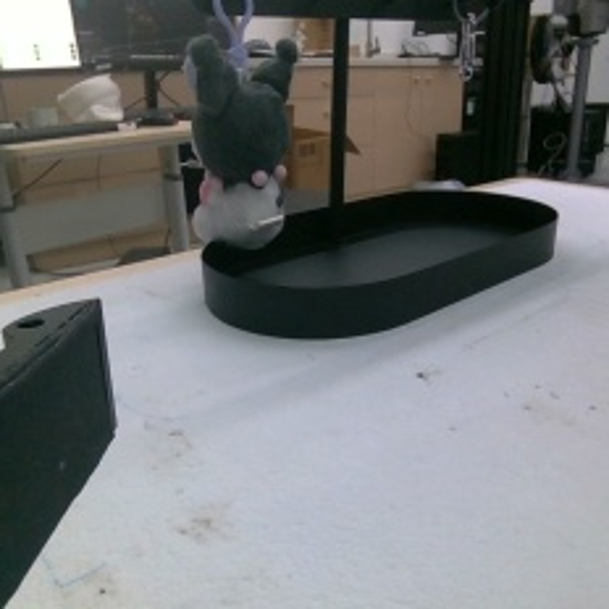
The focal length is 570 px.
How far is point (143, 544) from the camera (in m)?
0.177
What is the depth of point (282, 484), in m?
0.201
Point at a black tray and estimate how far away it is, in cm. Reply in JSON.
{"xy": [368, 261], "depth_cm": 43.2}
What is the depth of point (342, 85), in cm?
41.6
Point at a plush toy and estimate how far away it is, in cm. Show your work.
Location: (242, 129)
Opposite edges: (234, 242), (239, 74)
Apparent size = sqrt((239 - 234)^2 + (242 - 74)^2) = 168 px
Real size: about 10.1 cm
Distance = focal length * real size / apparent size = 570 * 10.1 / 168 = 34.3 cm
